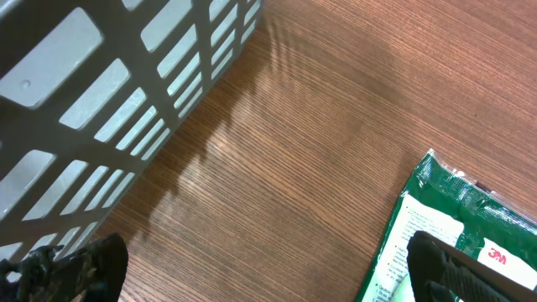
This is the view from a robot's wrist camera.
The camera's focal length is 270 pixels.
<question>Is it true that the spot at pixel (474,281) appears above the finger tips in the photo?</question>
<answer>No.</answer>
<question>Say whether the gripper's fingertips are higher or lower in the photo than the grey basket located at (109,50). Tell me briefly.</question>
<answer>The gripper's fingertips are lower in the photo.</answer>
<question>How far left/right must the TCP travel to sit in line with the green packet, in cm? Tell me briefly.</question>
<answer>Maybe 15.3 centimetres right.</answer>
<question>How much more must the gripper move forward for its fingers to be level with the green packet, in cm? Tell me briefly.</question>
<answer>Looks like 11.7 centimetres.</answer>
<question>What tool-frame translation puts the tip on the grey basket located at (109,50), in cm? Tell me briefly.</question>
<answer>Approximately 5.0 centimetres left, 6.3 centimetres up and 2.0 centimetres forward.</answer>
